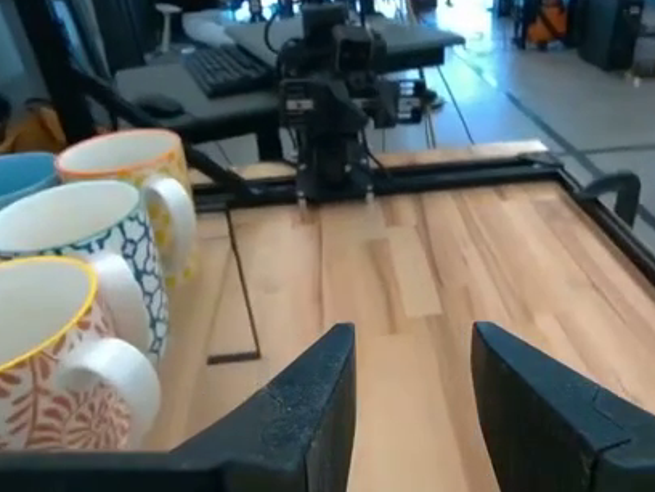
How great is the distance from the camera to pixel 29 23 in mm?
705

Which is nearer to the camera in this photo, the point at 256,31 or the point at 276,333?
the point at 276,333

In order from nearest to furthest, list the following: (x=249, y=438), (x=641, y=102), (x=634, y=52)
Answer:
(x=249, y=438), (x=641, y=102), (x=634, y=52)

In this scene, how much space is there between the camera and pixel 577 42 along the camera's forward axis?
5150 millimetres

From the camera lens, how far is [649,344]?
50.7 cm

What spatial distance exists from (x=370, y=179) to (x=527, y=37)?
537.7 cm

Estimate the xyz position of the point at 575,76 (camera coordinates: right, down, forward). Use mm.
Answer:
(2225, -1518, 4536)

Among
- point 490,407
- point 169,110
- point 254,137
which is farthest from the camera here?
point 254,137

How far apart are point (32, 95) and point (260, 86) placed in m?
0.642

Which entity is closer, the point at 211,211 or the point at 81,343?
the point at 81,343

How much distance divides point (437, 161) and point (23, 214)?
727 millimetres

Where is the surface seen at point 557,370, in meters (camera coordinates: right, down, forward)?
(0.037, 0.020, 0.080)

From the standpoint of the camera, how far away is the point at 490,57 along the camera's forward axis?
17.187ft

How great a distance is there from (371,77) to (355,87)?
24mm

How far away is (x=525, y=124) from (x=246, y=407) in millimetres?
3927

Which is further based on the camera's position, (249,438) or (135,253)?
(135,253)

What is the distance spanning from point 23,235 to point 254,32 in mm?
1293

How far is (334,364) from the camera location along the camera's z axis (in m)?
0.085

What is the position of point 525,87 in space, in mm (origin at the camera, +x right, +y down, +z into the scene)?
(1696, -1349, 4362)

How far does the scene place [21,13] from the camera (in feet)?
2.297

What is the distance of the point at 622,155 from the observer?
306.7 cm

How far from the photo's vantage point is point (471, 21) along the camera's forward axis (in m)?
5.852

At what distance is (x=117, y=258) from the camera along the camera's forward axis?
275 millimetres
